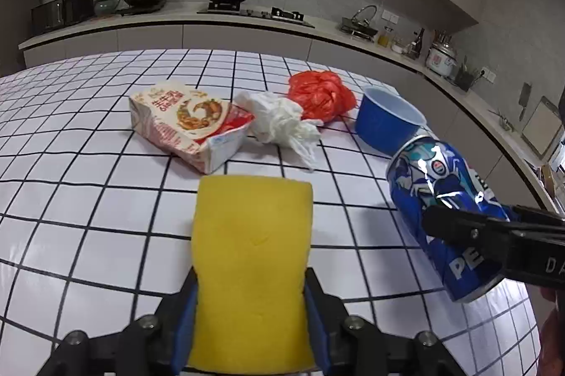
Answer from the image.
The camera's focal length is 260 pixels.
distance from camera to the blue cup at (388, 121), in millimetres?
It's about 223 mm away.
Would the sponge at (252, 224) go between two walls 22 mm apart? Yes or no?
No.
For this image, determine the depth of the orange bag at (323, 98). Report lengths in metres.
0.242 m, roughly.
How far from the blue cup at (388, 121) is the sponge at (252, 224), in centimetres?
~20.0 cm
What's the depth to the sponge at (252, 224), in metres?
The camera is 0.119 m from the sponge at (252, 224).
